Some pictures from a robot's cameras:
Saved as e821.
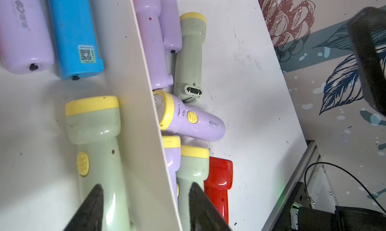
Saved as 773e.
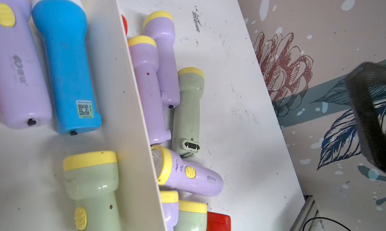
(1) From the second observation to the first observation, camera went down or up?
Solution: down
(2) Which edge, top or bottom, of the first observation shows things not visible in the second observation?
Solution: bottom
